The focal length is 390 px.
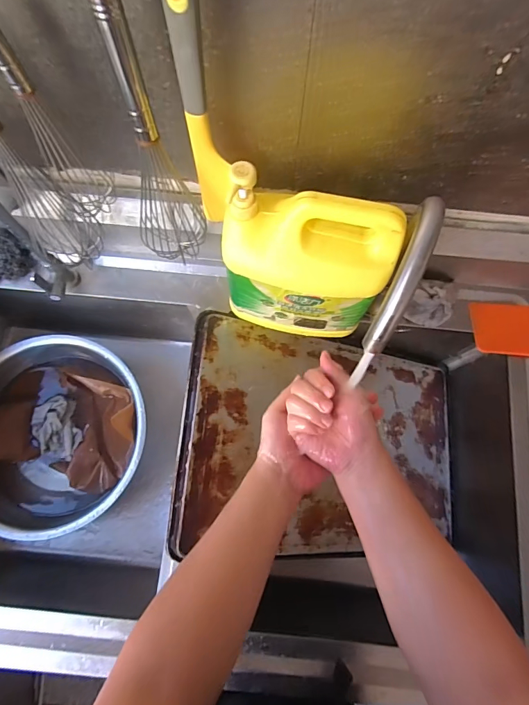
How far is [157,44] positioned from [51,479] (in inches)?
31.68

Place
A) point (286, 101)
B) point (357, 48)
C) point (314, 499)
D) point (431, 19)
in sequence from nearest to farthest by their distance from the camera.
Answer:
point (431, 19)
point (357, 48)
point (286, 101)
point (314, 499)

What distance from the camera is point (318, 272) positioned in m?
0.485

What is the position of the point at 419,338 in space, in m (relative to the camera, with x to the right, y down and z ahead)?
(0.331, -0.030, 0.832)

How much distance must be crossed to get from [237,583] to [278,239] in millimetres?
373

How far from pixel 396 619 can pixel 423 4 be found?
0.563 meters

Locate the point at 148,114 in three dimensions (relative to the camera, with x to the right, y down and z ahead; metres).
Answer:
(-0.119, -0.243, 0.398)

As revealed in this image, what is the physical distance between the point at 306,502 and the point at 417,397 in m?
0.351

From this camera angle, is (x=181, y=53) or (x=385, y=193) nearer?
(x=181, y=53)

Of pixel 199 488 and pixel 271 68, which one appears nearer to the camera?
pixel 271 68

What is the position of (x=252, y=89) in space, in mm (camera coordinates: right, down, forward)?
(-13, -288, 427)

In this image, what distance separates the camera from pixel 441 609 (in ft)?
1.222

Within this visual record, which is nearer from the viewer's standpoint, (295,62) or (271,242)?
(295,62)

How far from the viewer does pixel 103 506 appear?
2.484ft

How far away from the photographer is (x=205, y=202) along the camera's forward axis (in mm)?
557

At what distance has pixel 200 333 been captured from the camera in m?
0.652

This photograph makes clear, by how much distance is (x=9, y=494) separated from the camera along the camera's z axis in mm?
826

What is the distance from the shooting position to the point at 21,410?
2.792 ft

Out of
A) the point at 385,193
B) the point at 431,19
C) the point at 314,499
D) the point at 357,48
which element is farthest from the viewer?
the point at 314,499

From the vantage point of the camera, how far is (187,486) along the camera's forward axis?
23.29 inches

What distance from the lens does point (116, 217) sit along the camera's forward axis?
62.9cm

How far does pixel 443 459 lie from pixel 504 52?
0.733 meters

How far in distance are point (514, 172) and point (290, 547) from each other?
63.6cm
